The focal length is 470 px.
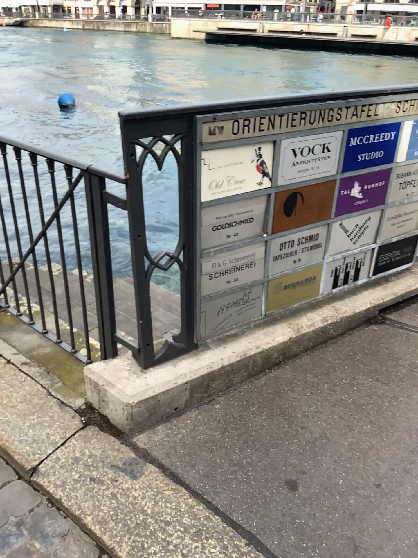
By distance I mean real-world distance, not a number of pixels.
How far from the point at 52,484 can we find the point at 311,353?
1.26 m

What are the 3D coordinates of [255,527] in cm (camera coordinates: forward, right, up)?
(152, 15, -83)

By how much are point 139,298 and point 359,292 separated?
121 cm

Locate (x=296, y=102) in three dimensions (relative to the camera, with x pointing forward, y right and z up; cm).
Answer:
(170, 32, 62)

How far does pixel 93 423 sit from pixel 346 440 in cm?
101

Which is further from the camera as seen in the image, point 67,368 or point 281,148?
point 67,368

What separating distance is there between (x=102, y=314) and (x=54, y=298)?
67 centimetres

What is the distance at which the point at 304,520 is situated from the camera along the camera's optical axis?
1.53 metres

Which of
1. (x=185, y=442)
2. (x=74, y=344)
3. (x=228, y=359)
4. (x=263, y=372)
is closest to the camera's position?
(x=185, y=442)

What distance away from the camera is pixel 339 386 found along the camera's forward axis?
2.06 metres

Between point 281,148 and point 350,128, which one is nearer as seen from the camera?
point 281,148

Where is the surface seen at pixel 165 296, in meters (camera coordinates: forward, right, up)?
(4.02, -0.37, -0.20)

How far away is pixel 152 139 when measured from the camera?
1500 millimetres

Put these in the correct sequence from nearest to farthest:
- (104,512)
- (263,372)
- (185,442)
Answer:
(104,512) → (185,442) → (263,372)

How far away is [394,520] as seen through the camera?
153 cm

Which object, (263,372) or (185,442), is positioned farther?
(263,372)

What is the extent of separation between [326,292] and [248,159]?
874 millimetres

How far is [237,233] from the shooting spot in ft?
5.96

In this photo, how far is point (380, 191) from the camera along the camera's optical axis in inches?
84.6

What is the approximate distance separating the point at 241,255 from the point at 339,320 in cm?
73

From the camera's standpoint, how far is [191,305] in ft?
6.13

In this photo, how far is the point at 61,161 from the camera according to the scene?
176 centimetres

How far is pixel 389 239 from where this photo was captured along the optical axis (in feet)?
7.75
